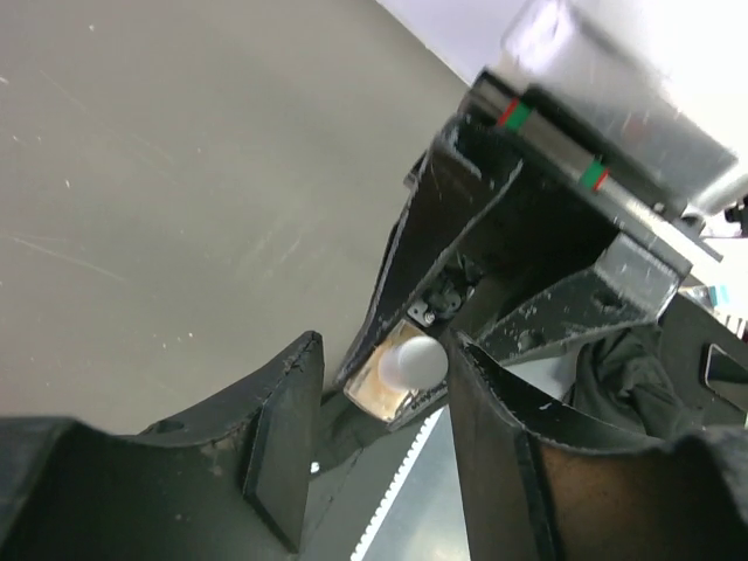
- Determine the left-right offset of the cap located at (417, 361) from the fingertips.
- 0.4 inches to the right
